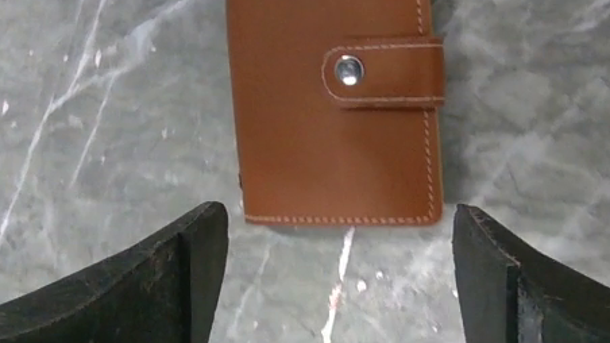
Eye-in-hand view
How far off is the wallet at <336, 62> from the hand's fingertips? Around 6.2 cm
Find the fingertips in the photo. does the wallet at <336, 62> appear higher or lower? Higher
